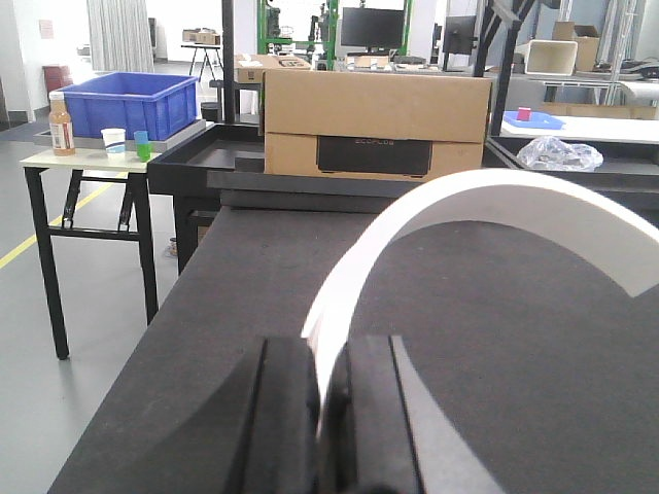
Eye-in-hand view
Q: Compare the white curved PVC pipe at (x=484, y=201) with the bottle at (x=62, y=124): which one is closer to the camera?
A: The white curved PVC pipe.
Q: i need the depth for the spot at pixel (x=413, y=156)
In millimeters, please. Roughly is fine.
A: Around 1087 millimeters.
Q: What's the camera's distance to the spot at pixel (x=229, y=265) (millimeters)? Roughly is fine.
A: Around 873 millimeters.
Q: distance from camera to the cardboard box at (x=376, y=124) (millimeters)? Roughly is fine.
A: Around 1068 millimeters.
Q: Out of the blue bin at (x=129, y=103) and the spot at pixel (x=420, y=125), which is closer in?
A: The spot at pixel (x=420, y=125).
Q: Please tell me the depth of the spot at pixel (x=169, y=338) as seen from the camera. In millimeters, please. Roughly is fine.
A: Around 674 millimeters.
Q: I want to know how far the spot at pixel (x=505, y=197) is from the camera. In millimeters, please. Roughly is fine.
A: Around 165 millimeters.
Q: From the camera, how far is the spot at pixel (x=412, y=468) (millimeters)? Roughly is fine.
A: Around 67 millimeters.
